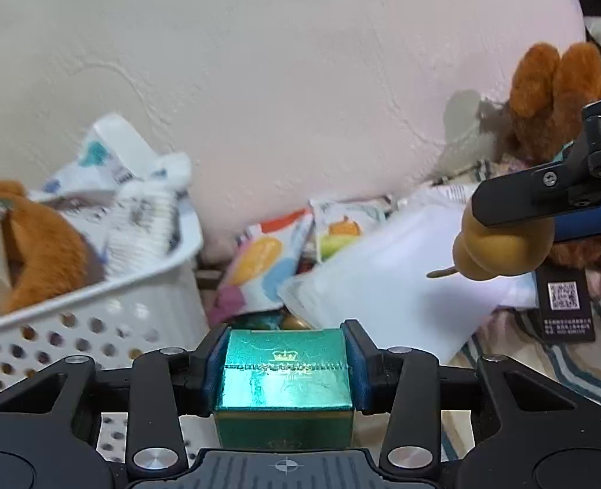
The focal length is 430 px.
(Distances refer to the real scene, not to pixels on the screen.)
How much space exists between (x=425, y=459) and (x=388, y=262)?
30.4cm

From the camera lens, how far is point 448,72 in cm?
42.4

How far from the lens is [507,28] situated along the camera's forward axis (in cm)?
41.7

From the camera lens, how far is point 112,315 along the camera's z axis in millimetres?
181

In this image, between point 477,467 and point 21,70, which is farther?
point 21,70

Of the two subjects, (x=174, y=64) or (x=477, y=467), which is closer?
(x=477, y=467)

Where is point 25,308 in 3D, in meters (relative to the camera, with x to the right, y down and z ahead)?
(-0.127, 0.031, 0.170)

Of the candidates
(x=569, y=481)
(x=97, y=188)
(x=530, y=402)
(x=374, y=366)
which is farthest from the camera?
(x=97, y=188)

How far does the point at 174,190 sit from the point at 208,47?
0.703 feet

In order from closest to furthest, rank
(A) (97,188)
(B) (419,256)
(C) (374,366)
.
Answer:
1. (C) (374,366)
2. (A) (97,188)
3. (B) (419,256)

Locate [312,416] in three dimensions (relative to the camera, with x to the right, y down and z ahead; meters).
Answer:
(0.003, 0.044, 0.105)

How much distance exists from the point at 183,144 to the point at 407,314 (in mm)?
271

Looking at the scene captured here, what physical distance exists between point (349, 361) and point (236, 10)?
1.283ft

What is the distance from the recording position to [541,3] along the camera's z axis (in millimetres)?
413

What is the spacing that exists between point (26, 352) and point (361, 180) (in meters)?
0.372

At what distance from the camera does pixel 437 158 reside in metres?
0.459

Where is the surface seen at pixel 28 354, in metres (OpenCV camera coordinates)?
(-0.127, 0.053, 0.169)

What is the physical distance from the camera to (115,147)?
316 millimetres

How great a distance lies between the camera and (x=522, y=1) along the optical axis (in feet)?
1.348

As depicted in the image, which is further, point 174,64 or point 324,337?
point 174,64

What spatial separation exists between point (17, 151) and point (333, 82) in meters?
0.356

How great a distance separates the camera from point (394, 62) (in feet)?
1.371

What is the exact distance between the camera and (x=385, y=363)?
0.352 feet
